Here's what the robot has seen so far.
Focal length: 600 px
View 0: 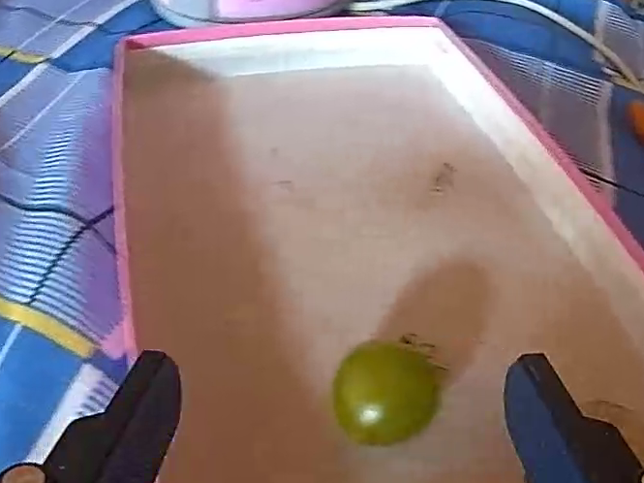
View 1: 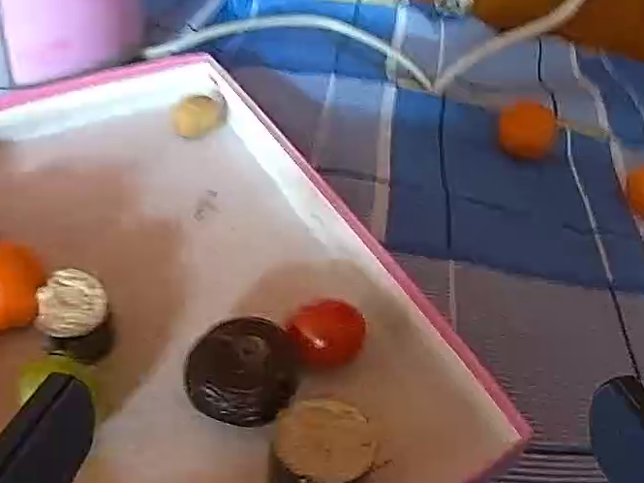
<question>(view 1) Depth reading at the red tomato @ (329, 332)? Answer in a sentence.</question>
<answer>The camera sees the red tomato @ (329, 332) at a depth of 8.5 inches.</answer>
